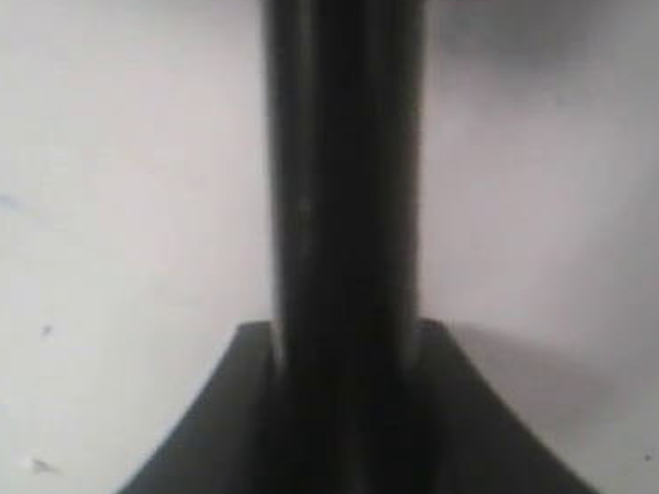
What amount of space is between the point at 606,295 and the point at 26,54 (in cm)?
8.5

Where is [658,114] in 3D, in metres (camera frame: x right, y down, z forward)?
(0.040, -0.016, 0.107)

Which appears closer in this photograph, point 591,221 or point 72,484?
point 591,221

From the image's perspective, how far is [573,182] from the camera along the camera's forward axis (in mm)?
115

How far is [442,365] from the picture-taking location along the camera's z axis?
101mm

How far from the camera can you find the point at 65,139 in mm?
119

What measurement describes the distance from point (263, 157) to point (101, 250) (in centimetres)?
3.1

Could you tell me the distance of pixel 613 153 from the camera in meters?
0.112

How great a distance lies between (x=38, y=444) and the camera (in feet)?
0.529

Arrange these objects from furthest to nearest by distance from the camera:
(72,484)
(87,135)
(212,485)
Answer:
(72,484) > (87,135) > (212,485)

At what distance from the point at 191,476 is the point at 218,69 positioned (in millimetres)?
52

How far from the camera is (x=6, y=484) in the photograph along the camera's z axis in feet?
0.556

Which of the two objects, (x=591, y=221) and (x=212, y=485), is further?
(x=591, y=221)

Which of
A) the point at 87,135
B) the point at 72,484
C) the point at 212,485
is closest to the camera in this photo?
the point at 212,485

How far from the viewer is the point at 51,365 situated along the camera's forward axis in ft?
0.486

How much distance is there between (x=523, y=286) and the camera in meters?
0.127

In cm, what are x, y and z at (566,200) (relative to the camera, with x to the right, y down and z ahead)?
(3.1, -0.6, 11.7)

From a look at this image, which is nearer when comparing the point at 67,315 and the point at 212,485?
the point at 212,485

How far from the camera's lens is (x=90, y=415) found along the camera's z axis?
155 millimetres

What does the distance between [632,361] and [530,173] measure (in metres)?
0.037

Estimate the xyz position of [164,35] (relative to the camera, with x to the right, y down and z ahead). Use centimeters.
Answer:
(-2.0, -2.6, 10.8)

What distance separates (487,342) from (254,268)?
3.7 centimetres
